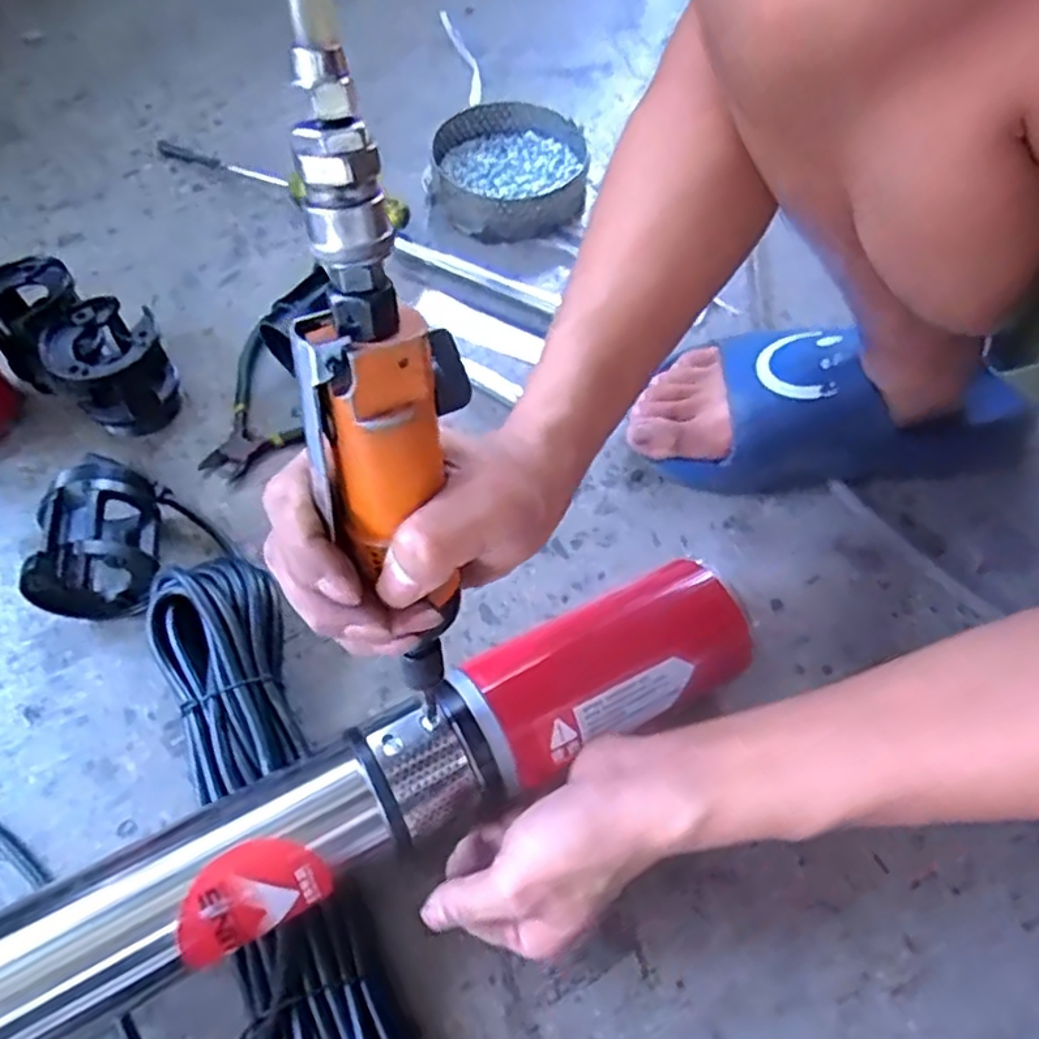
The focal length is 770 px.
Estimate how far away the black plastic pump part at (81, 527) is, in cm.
48.0
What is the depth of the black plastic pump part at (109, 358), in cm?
54.1
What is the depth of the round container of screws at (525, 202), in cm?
69.4
